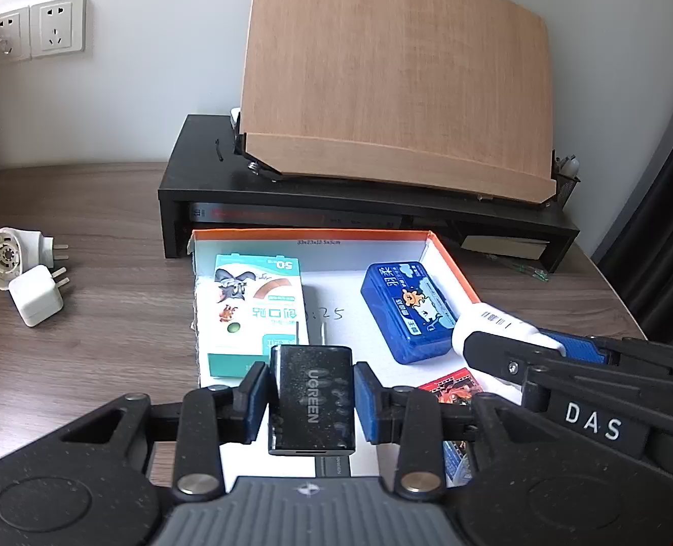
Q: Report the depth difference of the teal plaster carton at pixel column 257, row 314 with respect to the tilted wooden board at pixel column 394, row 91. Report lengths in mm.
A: -85
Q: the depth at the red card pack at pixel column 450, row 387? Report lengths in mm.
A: 268
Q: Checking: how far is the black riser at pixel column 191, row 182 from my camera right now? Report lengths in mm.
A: 301
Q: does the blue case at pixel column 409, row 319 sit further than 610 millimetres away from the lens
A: No.
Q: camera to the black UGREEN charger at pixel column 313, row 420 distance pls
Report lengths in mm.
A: 132
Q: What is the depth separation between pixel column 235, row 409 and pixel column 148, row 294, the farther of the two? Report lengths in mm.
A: 195
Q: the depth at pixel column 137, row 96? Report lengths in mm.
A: 408
